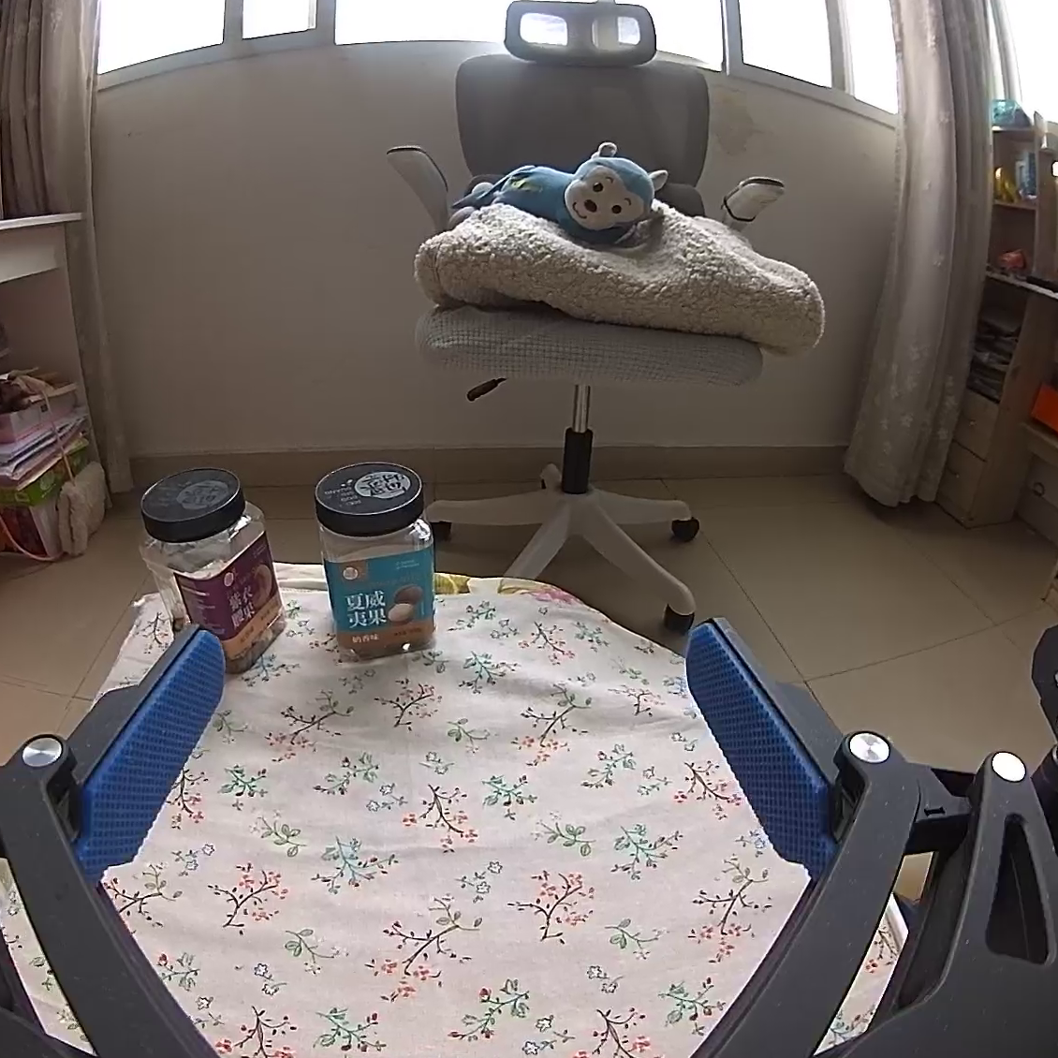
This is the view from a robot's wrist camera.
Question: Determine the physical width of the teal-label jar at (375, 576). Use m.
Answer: 0.092 meters.

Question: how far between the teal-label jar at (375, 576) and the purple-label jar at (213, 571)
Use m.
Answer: 0.138 meters.

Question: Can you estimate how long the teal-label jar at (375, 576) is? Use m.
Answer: 0.177 meters.

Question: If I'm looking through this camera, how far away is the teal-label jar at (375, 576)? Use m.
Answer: 0.474 meters.

